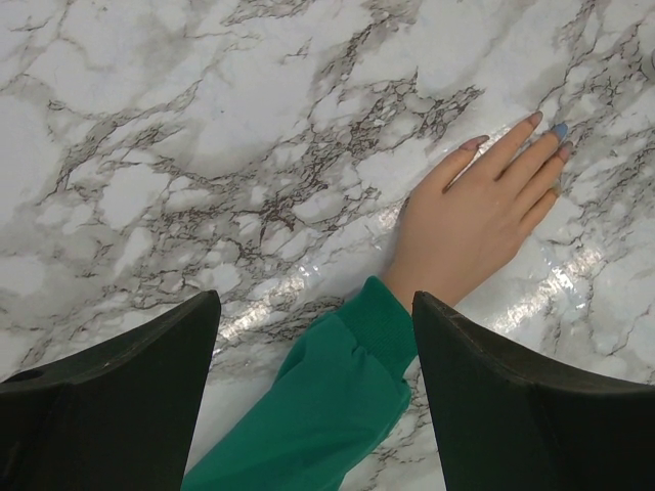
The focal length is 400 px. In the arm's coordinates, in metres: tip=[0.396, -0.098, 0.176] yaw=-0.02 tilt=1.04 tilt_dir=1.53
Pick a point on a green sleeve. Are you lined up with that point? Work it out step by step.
Green sleeve: pixel (338, 398)
Where the gripper would land if lowered vertically: (316, 308)
Gap right in the picture ≈ 0.013 m
Gap up in the picture ≈ -0.052 m
Picture right, in the arm's axes = (cos(yaw), sin(yaw)) = (cos(-0.02), sin(-0.02)) = (1.000, -0.020)
Picture up, in the arm's axes = (-sin(yaw), cos(yaw)) = (0.020, 1.000)
Move = gap right * picture right + gap up * picture up = 0.013 * (1.000, -0.020) + (-0.052) * (0.020, 1.000) = (0.012, -0.052) m
New position = tip + move = (0.396, -0.098) + (0.012, -0.052) = (0.408, -0.150) m
Length of the move = sqrt(0.012^2 + (-0.052)^2) = 0.053 m
Lined up (within 0.02 m)? 0.053 >= 0.02, so no
